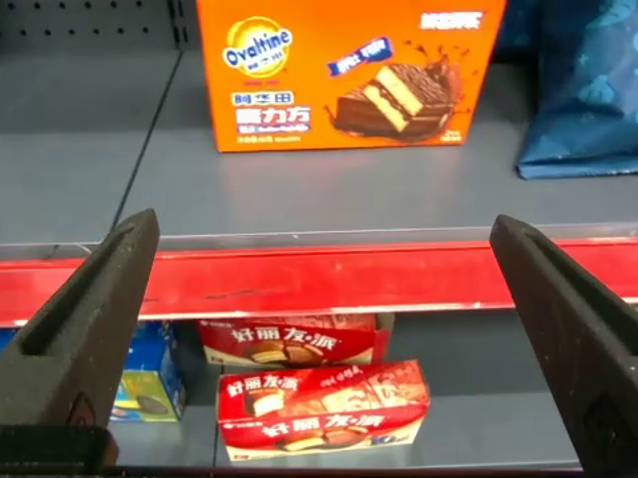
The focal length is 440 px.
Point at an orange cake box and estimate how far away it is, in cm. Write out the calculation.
Position in the image: (347, 73)
Edges: (205, 76), (484, 76)
Size in the image = 484 - 205 = 279 px
Real size ≈ 17.8 cm
Depth = focal length × real size / size in the image = 440 × 17.8 / 279 = 28.1 cm
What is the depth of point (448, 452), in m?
0.551
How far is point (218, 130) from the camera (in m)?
0.296
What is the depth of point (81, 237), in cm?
25.1
